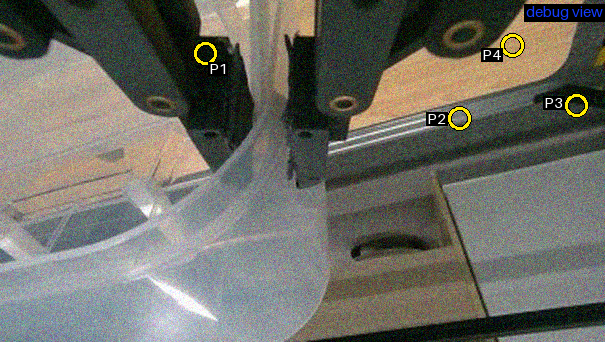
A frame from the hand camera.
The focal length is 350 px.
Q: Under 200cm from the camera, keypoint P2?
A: Yep
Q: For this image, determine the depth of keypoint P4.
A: 35.3cm
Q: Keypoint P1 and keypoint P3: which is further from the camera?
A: Keypoint P3
